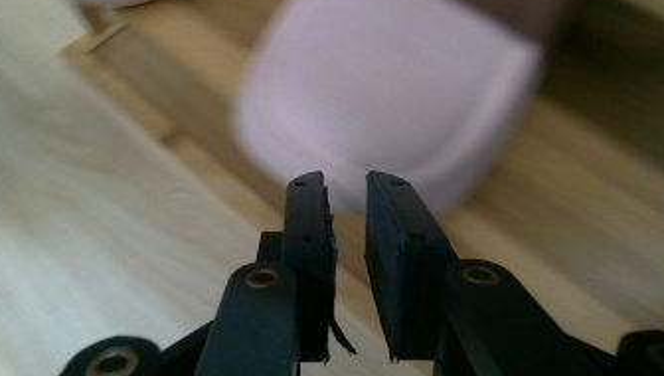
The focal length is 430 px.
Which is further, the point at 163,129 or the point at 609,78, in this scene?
the point at 163,129

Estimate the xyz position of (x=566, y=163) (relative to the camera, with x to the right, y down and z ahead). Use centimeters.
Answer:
(8.8, -0.9, 16.5)

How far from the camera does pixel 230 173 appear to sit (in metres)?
0.35

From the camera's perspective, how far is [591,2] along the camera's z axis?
19.9 centimetres

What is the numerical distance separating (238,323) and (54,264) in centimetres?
33.3

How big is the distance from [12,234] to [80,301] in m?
0.08

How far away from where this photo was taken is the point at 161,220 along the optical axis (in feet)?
1.12

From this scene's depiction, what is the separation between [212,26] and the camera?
17.7 cm

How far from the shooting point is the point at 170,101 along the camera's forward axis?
379 mm

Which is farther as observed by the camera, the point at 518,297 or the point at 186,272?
the point at 186,272

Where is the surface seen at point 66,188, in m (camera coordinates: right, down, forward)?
(-0.223, 0.001, 0.348)

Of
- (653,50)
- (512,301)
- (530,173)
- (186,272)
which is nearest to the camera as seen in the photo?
(512,301)

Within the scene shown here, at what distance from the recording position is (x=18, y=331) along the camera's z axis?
302 millimetres

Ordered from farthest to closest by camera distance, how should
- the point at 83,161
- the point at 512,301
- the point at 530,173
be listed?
the point at 83,161 > the point at 530,173 > the point at 512,301

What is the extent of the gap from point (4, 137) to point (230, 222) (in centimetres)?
22.2

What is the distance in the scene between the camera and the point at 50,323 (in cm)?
30.6

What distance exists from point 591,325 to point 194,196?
289 mm

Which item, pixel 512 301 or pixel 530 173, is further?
pixel 530 173

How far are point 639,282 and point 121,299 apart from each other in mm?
314

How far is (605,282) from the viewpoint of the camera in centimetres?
14.8

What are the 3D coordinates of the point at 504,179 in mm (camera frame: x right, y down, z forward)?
(64, -3, 162)

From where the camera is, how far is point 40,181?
1.145 ft

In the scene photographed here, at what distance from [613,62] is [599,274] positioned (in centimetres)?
9.4
